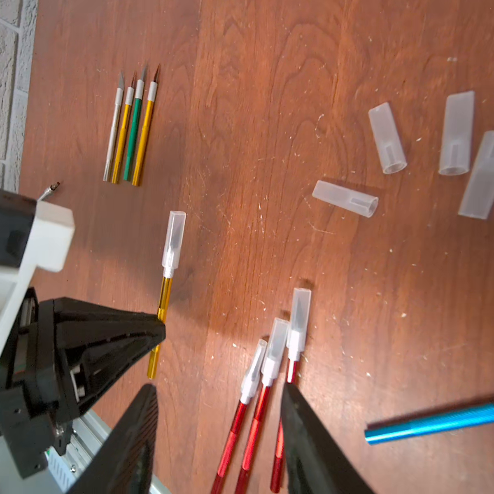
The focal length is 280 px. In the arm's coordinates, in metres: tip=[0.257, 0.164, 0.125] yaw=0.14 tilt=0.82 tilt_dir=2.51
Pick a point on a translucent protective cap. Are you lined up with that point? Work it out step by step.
Translucent protective cap: at (360, 203)
Going straight down, the gripper lands at: (221, 400)
Error right in the image: about 0.025 m
Error up in the image: about 0.080 m
Image right, in the arm's axes = (cos(yaw), sin(yaw)) = (cos(0.14), sin(0.14)) = (0.990, 0.140)
Image up, in the arm's axes = (-sin(yaw), cos(yaw)) = (-0.140, 0.990)
Move = error right * image right + error up * image up = 0.025 * (0.990, 0.140) + 0.080 * (-0.140, 0.990) = (0.014, 0.083) m
New position = tip + move = (0.257, 0.164) + (0.014, 0.083) = (0.271, 0.247) m
Distance to move = sqrt(0.014^2 + 0.083^2) = 0.084 m
Lined up (within 0.02 m)? 0.084 >= 0.02, so no
